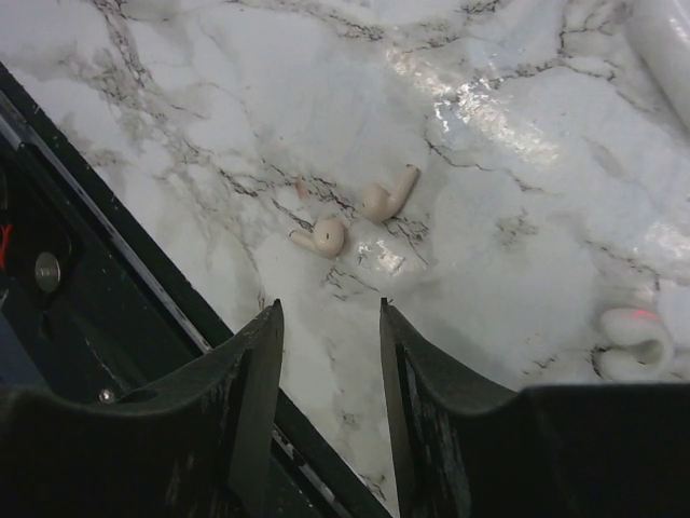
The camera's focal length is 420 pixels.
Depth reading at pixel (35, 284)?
Pixel (35, 284) sits about 318 mm away.

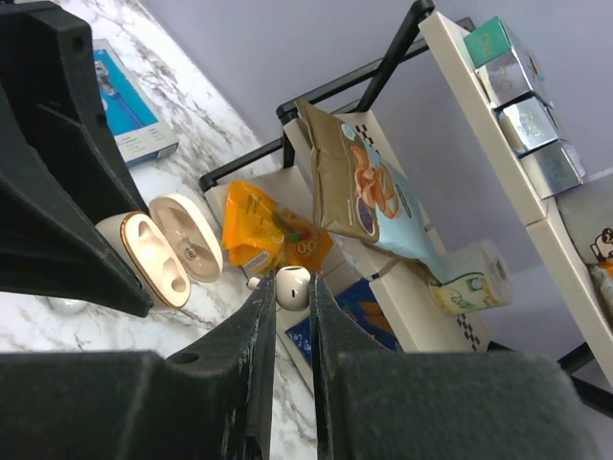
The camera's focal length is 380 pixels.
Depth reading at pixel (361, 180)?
Pixel (361, 180) sits about 465 mm away.

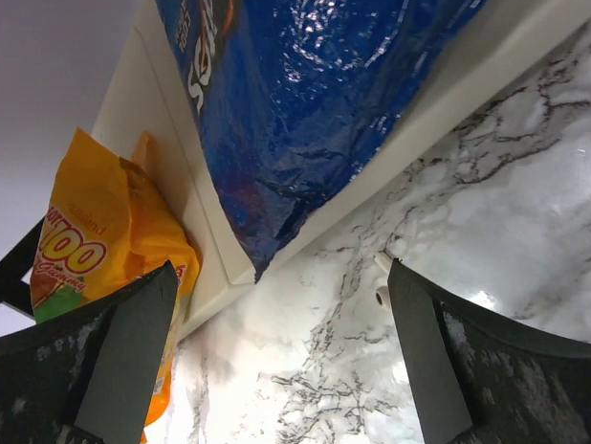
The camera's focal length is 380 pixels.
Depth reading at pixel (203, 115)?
Pixel (203, 115) sits about 207 mm away.

